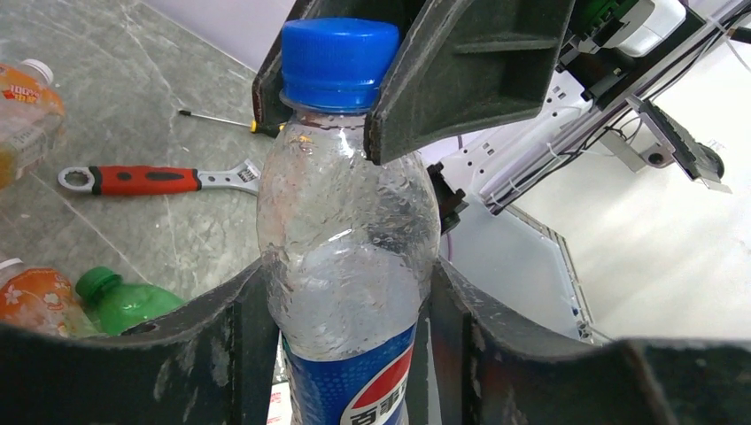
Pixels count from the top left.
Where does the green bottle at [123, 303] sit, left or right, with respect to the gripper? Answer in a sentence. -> To bring the tool in line with the green bottle at [123, 303], nudge it left.
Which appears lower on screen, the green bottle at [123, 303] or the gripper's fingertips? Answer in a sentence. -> The green bottle at [123, 303] is lower in the image.
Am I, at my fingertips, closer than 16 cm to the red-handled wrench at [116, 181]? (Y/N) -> N
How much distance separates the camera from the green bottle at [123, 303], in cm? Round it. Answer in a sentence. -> The green bottle at [123, 303] is at a depth of 31 cm.
